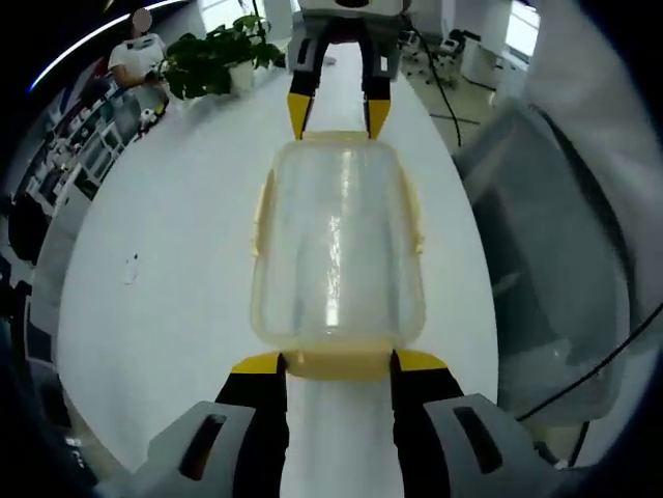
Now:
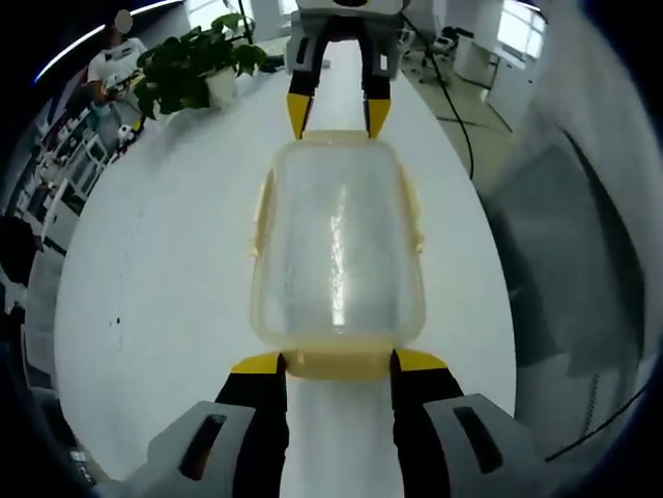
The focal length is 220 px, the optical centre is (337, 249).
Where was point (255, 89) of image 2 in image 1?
[270, 81]
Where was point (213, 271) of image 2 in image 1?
[230, 206]
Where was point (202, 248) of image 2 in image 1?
[222, 192]
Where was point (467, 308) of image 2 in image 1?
[437, 236]
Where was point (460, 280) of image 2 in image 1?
[430, 215]
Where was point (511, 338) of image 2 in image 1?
[484, 270]
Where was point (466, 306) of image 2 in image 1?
[436, 235]
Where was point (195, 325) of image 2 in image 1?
[207, 247]
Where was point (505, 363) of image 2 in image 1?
[479, 291]
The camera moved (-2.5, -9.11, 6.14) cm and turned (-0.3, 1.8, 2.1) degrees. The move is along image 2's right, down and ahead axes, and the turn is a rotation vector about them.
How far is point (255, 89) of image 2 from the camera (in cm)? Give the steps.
In image 1: (270, 81)
Lens distortion: too large to triangulate
Depth: about 48.2 cm
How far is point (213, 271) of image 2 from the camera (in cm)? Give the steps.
In image 1: (230, 206)
Lens distortion: too large to triangulate
Depth: about 25.0 cm
